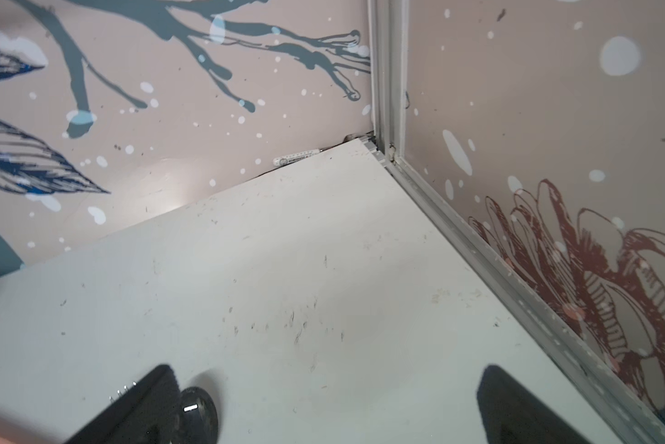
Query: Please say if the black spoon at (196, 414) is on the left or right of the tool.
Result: Left, as far as I can tell.
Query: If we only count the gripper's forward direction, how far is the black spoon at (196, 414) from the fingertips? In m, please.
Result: I'd say 0.095 m.
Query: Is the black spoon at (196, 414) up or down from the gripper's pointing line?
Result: Shift down.
